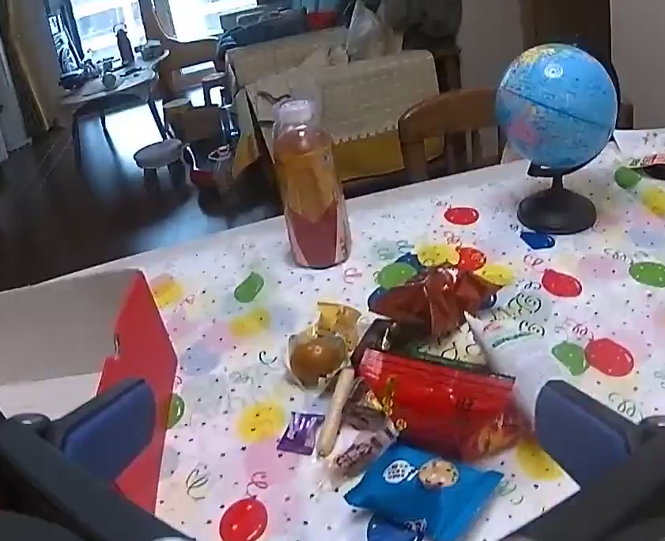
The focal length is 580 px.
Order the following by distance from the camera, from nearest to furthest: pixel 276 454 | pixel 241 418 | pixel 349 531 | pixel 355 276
pixel 349 531 < pixel 276 454 < pixel 241 418 < pixel 355 276

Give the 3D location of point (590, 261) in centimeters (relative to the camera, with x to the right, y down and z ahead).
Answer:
(27.5, -0.8, 58.8)

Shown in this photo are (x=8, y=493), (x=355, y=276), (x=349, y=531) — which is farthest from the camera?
(x=355, y=276)

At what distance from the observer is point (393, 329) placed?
50.4 centimetres

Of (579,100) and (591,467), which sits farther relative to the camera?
(579,100)

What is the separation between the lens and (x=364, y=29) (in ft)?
7.280

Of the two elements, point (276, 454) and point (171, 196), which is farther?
point (171, 196)

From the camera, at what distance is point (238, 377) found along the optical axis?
53.4 centimetres

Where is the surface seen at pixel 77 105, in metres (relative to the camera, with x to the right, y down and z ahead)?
(-1.576, -0.997, 3.286)

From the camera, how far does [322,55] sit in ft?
7.647

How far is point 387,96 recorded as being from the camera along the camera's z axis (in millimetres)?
2135

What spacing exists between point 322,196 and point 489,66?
1937 millimetres

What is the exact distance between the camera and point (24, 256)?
8.611 ft

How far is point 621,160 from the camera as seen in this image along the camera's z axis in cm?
75.5

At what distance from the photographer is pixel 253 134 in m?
2.223

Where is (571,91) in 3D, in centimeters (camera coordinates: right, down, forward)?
(24.3, -18.1, 54.7)

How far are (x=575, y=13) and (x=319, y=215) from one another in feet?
7.113

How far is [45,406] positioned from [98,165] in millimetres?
3374

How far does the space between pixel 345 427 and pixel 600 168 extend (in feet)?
1.684

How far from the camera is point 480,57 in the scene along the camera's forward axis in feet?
7.394

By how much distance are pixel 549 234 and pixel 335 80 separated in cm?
158.6

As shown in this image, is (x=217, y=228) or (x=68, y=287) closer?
(x=68, y=287)

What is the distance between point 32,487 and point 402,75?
7.194 ft
